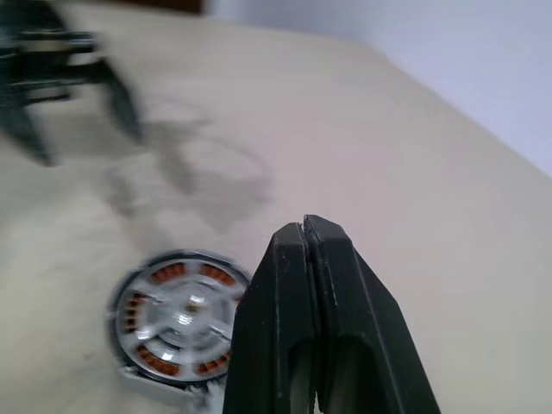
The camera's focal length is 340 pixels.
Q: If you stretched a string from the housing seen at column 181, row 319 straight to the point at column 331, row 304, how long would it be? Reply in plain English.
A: About 16.3 centimeters.
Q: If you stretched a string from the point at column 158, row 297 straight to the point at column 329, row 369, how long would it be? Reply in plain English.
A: About 16.9 centimeters.
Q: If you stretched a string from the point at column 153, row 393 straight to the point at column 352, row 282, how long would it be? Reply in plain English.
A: About 16.8 centimeters.
